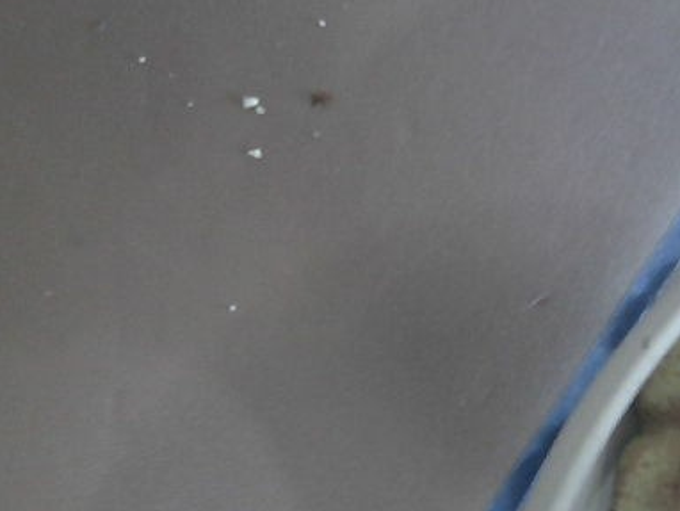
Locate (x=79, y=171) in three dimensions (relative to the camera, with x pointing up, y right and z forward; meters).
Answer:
(0.018, -0.055, 0.183)

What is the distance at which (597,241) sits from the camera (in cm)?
21.8

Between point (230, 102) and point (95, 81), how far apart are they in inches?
1.10

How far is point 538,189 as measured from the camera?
8.30 inches

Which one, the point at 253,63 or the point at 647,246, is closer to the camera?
the point at 253,63

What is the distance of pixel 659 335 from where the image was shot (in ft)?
0.506

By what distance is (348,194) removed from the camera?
0.651ft

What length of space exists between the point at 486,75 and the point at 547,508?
0.104 metres

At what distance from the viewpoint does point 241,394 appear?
200 mm

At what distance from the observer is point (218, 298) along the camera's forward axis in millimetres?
195

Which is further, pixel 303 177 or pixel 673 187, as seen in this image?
pixel 673 187

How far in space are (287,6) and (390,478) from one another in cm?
11.8

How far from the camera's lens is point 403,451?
213 millimetres

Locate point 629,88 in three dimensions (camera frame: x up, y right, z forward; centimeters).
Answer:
(4.4, 7.6, 21.3)

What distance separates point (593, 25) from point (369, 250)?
0.266 ft

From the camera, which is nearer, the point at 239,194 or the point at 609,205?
the point at 239,194

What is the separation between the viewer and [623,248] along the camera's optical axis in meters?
0.220

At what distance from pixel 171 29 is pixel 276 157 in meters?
0.035

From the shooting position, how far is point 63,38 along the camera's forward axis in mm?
178

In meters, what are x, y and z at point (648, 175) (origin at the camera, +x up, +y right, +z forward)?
(0.022, 0.084, 0.219)

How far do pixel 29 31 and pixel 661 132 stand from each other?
0.155 meters
